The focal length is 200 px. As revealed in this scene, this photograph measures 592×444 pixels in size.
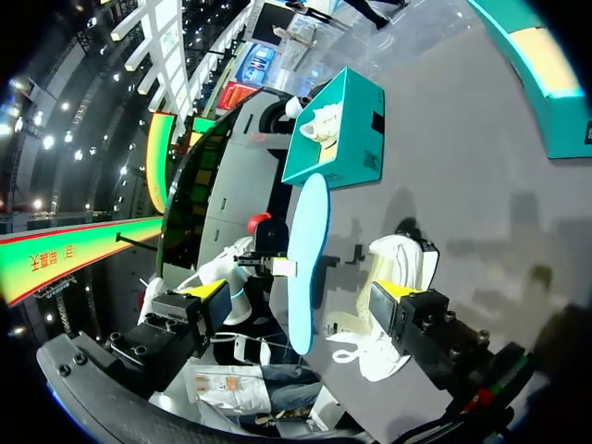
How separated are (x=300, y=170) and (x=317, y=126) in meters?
0.203

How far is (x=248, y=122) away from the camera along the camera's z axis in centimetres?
253.2

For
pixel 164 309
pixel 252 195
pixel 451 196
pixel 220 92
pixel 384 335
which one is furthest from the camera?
pixel 220 92

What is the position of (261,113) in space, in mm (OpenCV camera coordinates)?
(-546, -1484, 2599)

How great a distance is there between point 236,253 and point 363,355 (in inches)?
14.34

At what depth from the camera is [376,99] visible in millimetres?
452

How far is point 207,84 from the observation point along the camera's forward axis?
592.7cm

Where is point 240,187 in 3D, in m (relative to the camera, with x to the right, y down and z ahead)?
(-0.775, -0.351, 2.518)

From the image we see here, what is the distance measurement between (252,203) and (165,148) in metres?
4.860

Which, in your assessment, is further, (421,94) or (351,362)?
(351,362)

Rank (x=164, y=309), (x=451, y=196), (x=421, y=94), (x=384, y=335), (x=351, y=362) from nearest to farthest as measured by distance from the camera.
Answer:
(x=164, y=309)
(x=384, y=335)
(x=451, y=196)
(x=421, y=94)
(x=351, y=362)

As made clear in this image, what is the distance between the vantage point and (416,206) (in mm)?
337

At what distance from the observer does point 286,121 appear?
9.057ft

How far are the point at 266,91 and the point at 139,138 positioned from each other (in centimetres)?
527.4

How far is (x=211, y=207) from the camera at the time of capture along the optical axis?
2375 millimetres

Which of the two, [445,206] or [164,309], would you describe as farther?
[445,206]

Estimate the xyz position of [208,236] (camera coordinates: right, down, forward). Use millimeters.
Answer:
(-1168, 295, 2359)

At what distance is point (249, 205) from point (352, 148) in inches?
90.83

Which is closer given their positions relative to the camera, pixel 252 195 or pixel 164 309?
pixel 164 309

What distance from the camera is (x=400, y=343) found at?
0.218ft

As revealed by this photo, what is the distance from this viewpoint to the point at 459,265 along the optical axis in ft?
0.748

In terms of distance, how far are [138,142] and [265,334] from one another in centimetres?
674.9

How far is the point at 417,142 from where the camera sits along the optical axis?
13.83 inches
